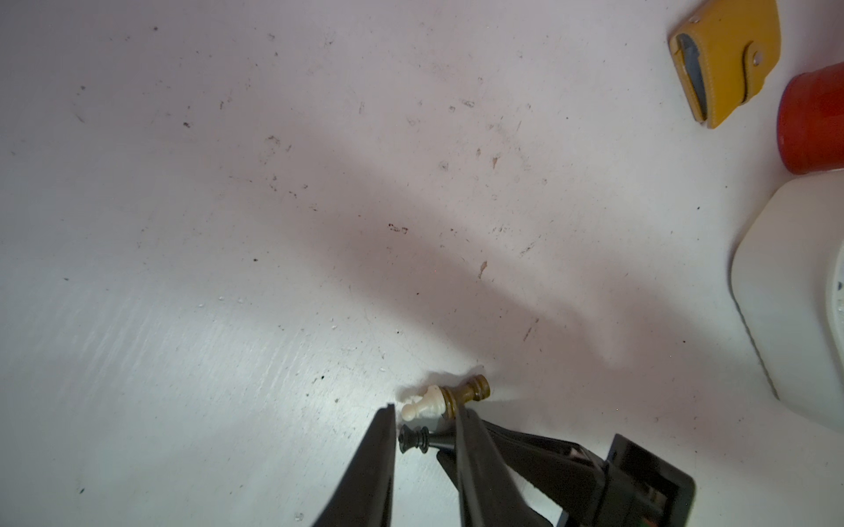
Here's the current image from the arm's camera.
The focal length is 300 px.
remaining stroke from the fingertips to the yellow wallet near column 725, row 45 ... 20.4 centimetres
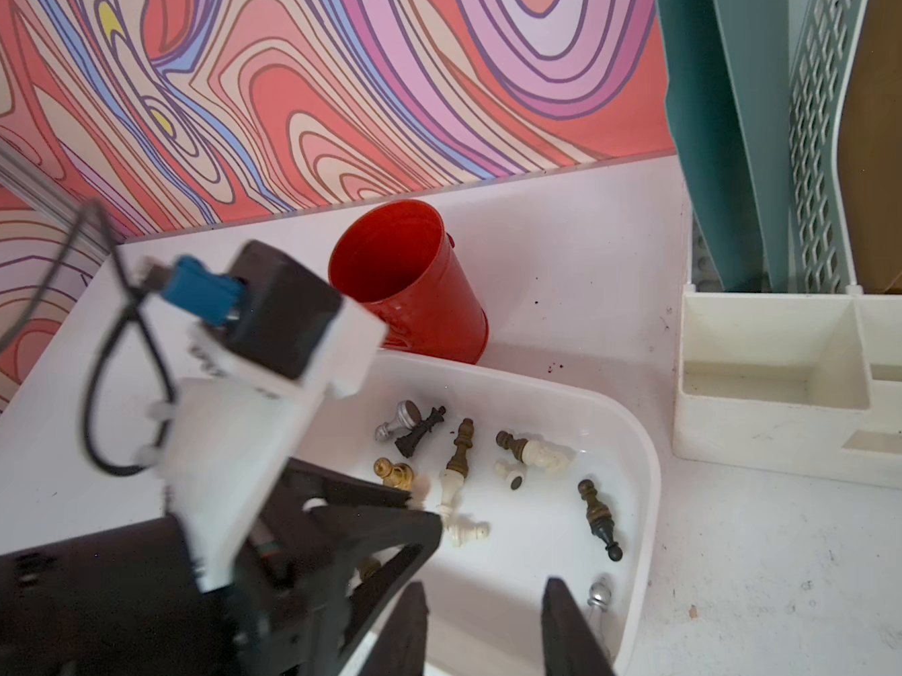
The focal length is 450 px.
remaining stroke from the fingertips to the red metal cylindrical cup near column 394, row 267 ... 32.2 centimetres
